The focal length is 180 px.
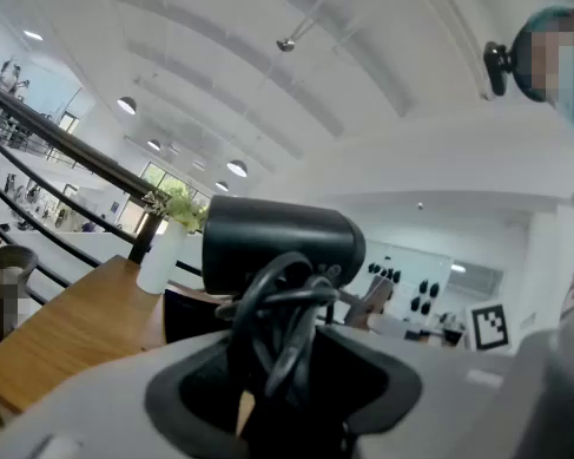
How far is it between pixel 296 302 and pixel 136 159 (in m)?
6.924

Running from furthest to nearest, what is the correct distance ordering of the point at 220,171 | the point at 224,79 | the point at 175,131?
the point at 220,171 → the point at 175,131 → the point at 224,79

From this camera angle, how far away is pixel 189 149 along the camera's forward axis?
4.785 m

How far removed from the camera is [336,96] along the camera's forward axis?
247.3 cm

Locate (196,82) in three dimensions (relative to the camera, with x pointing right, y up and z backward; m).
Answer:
(-1.801, 3.089, -2.842)

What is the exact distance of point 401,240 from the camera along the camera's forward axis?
355.2 cm

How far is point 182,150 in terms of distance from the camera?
473.6cm

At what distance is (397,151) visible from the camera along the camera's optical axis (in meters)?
2.064

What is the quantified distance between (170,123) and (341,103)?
4.309 meters

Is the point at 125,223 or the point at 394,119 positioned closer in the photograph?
the point at 394,119

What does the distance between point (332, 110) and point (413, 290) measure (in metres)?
3.767

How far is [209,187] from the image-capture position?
18.835 feet

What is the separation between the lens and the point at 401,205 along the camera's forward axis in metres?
3.659

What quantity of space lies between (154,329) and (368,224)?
178.00 inches

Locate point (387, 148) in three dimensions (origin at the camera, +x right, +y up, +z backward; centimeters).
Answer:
(140.3, 114.5, -223.9)

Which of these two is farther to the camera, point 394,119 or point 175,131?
point 175,131

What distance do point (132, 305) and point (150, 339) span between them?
0.414 feet

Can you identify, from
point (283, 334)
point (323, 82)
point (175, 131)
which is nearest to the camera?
point (283, 334)

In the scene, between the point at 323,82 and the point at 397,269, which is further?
the point at 397,269

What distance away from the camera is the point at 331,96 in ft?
8.250

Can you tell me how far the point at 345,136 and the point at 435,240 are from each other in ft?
8.794

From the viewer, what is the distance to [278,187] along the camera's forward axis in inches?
171.87

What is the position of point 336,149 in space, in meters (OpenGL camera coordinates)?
(0.948, 1.529, -3.225)
